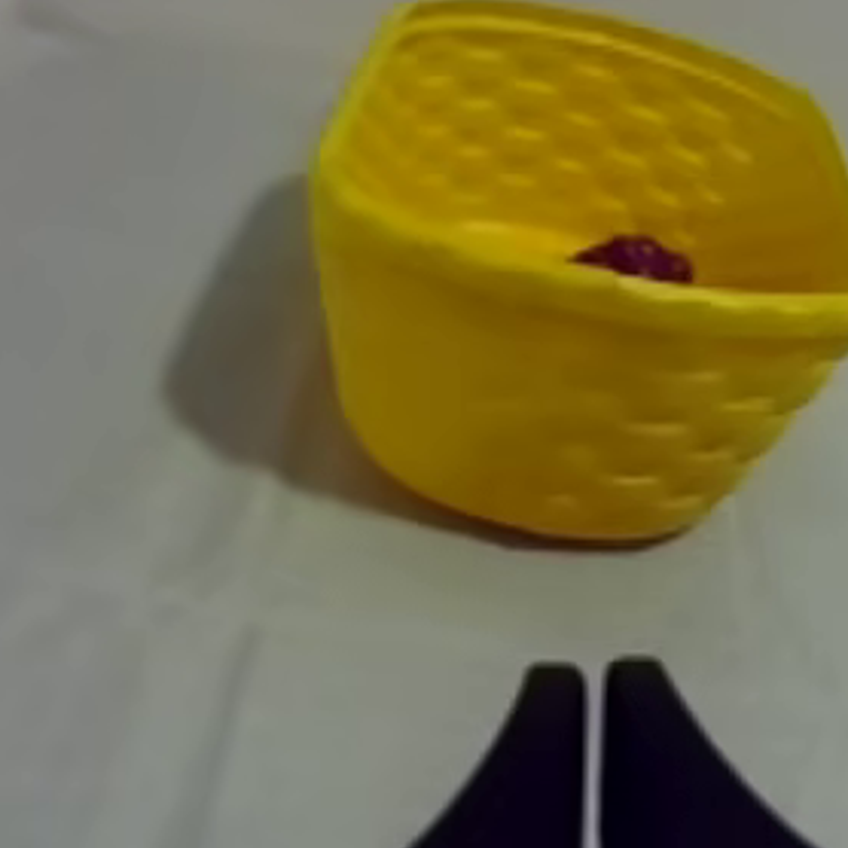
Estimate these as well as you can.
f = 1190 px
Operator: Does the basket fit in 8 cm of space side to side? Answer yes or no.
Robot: no
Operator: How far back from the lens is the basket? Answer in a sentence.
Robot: The camera is separated from the basket by 34.8 cm.
